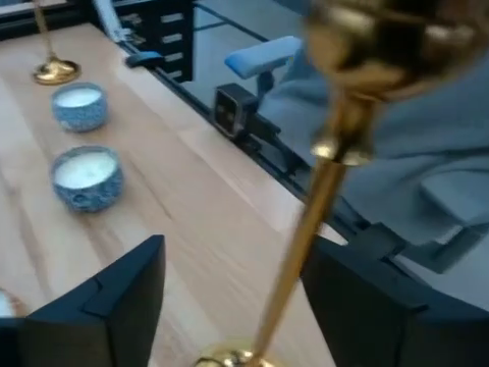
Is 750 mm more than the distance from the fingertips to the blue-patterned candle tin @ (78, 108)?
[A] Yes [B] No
A
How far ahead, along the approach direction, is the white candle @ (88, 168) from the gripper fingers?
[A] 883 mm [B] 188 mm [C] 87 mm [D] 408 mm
B
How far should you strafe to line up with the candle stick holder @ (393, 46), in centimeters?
1.8 cm right
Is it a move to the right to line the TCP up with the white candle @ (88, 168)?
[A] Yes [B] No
B
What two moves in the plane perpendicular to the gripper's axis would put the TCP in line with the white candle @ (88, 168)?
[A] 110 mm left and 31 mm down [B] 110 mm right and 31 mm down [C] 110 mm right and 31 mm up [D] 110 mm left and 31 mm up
A
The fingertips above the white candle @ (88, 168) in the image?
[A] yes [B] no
B
